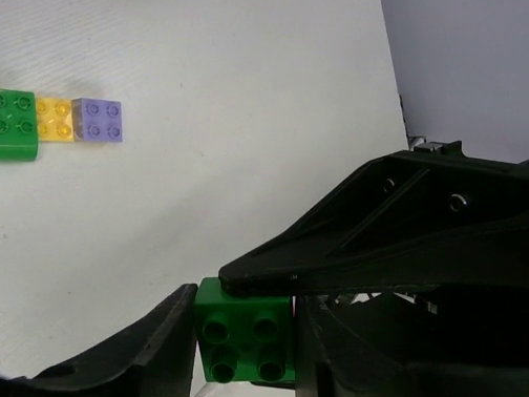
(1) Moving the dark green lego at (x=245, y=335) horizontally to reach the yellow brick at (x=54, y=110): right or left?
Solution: left
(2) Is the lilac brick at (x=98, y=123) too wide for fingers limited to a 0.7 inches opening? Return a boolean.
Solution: true
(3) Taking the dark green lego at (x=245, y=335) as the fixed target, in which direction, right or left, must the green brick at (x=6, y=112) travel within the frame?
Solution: right
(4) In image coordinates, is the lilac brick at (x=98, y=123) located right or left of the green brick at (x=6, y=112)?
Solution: right
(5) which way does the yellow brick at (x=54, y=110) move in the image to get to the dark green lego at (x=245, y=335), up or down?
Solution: down
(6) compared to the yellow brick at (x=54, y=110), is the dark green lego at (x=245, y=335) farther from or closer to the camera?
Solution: closer
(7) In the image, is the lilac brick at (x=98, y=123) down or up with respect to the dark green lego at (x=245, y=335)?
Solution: up
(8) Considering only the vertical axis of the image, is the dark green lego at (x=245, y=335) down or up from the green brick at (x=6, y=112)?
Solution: down
